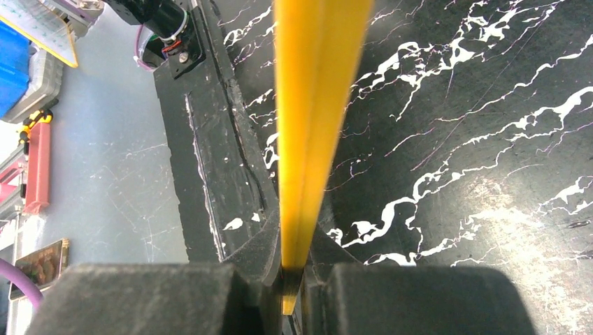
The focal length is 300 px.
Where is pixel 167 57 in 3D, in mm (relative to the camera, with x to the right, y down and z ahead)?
(-226, -198, 526)

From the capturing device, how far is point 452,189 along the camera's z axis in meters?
0.272

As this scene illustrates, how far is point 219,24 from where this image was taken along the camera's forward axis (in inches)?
19.21

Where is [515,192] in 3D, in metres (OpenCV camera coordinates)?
(0.181, 0.019, 0.250)

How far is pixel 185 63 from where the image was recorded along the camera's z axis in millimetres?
496

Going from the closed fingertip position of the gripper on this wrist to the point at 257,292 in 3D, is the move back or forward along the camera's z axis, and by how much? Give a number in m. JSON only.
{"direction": "back", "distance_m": 0.106}

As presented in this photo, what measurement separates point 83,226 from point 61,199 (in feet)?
0.361

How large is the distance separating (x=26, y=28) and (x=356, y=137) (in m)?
0.731

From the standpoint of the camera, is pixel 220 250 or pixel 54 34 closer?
pixel 220 250

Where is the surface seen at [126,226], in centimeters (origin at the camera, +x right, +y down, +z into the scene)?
(-26.7, 8.8, 47.3)

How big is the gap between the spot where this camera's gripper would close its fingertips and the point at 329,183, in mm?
185

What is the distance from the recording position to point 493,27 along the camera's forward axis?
0.949 ft

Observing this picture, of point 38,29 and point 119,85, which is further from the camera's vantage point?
point 38,29

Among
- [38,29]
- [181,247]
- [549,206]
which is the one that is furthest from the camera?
[38,29]

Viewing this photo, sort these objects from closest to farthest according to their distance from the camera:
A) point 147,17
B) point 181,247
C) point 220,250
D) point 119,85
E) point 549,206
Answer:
point 549,206
point 220,250
point 181,247
point 147,17
point 119,85

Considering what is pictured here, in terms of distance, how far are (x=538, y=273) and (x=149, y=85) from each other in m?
0.593

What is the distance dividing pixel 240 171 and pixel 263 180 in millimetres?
40

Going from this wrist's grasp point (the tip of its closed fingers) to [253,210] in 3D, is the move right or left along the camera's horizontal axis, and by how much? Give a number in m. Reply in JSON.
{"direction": "left", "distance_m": 0.051}

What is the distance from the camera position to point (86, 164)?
57.5 centimetres

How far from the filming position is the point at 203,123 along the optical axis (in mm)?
448

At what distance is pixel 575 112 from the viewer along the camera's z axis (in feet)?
0.800

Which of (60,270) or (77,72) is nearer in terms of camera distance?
(60,270)

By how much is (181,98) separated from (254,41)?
15.0 centimetres

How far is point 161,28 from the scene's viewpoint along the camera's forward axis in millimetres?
489

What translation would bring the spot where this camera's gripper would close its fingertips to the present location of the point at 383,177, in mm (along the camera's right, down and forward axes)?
(89, -12, 155)

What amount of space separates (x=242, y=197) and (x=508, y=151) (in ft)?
0.934

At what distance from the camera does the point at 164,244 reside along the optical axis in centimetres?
42.5
